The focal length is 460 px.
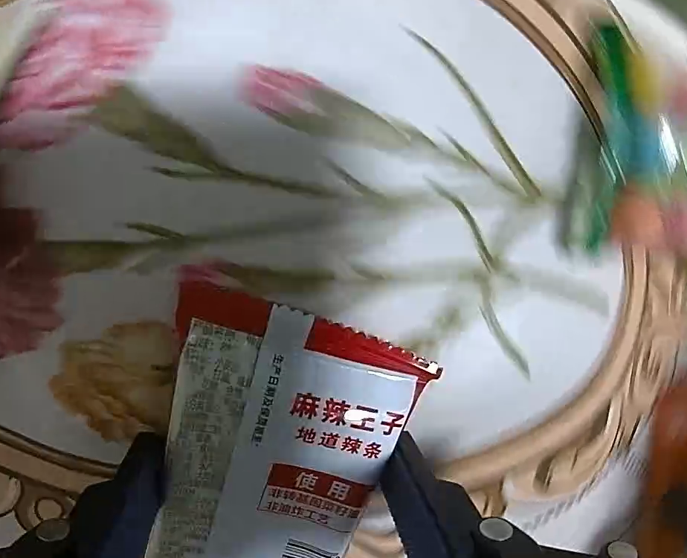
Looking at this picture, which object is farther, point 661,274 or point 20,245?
point 661,274

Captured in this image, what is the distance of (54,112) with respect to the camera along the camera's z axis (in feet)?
0.246

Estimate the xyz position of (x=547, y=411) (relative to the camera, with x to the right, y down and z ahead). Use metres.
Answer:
(0.062, 0.037, 0.121)

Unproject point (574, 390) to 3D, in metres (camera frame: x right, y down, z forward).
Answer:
(0.071, 0.031, 0.123)

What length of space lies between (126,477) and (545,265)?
10.9 centimetres

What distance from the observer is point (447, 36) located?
0.092m

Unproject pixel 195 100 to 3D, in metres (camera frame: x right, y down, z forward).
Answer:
(-0.028, -0.035, 0.081)

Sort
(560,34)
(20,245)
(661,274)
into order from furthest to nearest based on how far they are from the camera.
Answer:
1. (661,274)
2. (560,34)
3. (20,245)

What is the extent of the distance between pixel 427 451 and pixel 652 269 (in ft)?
0.310

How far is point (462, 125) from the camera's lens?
96 millimetres

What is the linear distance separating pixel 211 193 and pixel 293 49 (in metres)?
0.034

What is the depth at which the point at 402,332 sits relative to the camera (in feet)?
0.338

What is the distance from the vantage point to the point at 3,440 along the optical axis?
3.41 inches

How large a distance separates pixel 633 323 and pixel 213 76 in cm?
13.7

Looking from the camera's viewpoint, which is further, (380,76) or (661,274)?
(661,274)

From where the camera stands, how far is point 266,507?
0.096 meters

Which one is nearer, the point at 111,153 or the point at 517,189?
the point at 111,153

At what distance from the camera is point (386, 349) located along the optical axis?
0.320 ft

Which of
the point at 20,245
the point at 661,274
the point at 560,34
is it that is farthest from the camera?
the point at 661,274

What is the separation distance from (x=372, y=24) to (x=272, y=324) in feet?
0.223

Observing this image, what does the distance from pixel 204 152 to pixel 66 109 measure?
31mm

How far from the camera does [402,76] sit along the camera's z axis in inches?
3.57

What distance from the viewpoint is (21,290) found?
0.263 feet
